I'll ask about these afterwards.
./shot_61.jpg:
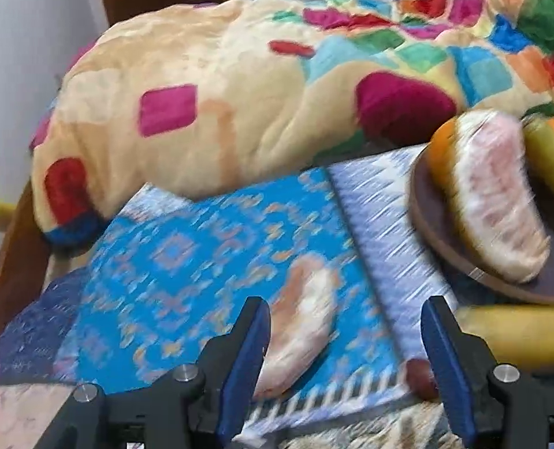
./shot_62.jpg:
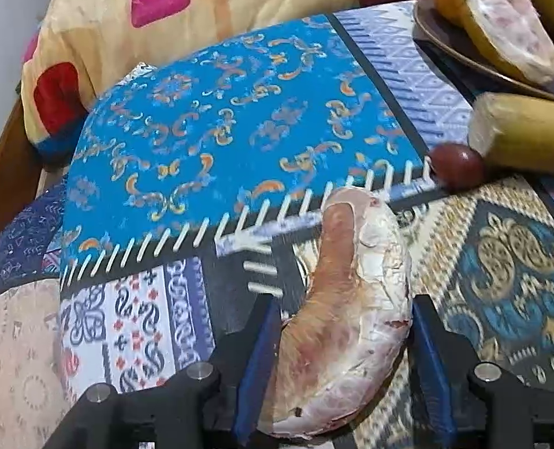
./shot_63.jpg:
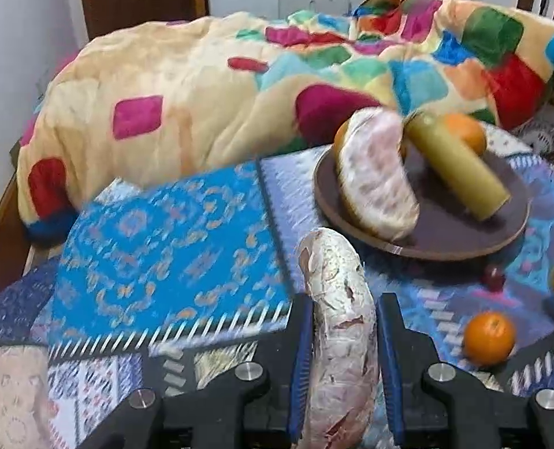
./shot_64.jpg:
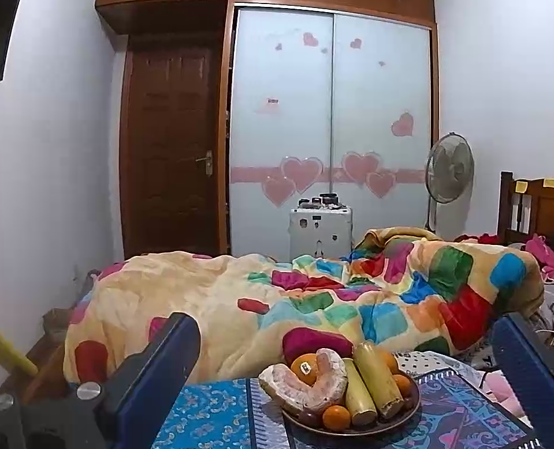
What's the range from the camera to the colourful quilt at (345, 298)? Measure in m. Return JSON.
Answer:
{"answer_m": 0.942}
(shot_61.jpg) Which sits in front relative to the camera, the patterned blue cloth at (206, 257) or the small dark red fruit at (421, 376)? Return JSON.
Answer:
{"answer": "small dark red fruit"}
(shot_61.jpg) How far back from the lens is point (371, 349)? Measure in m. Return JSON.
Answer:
{"answer_m": 0.185}
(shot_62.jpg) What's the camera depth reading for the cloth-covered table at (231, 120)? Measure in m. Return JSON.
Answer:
{"answer_m": 0.203}
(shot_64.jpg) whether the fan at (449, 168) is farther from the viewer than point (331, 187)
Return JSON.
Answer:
{"answer": false}
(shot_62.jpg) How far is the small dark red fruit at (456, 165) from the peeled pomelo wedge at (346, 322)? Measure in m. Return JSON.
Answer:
{"answer_m": 0.089}
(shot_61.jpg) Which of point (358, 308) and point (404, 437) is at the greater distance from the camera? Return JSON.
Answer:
{"answer": "point (358, 308)"}
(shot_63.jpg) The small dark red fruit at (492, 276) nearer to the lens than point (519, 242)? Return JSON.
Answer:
{"answer": true}
